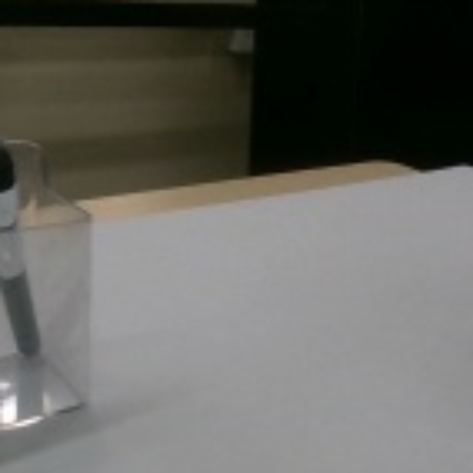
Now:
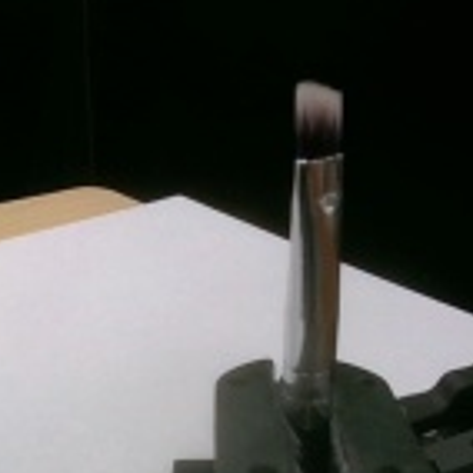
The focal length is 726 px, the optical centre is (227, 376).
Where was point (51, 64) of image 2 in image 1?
[325, 74]
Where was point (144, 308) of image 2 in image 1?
[449, 237]
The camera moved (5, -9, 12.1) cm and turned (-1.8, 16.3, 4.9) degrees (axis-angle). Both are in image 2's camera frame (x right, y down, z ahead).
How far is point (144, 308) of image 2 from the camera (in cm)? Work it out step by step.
Match in image 1: (449, 237)
Lens distortion: small
With the camera's turn undone = (449, 237) rotated by (1.8, -16.3, -4.9) degrees = (224, 210)
Disparity in y = 210 - 308 = -98 px
Pixels from centre = 210 - 376 = -166 px
Depth = (focal length · move down - pixels from centre · move ahead) / disparity = (726 · (-9) - (-166) · 12.1) / (-98) = (-6534 - (-2008.6)) / (-98) = -4525.4 / (-98) = 46.2 cm
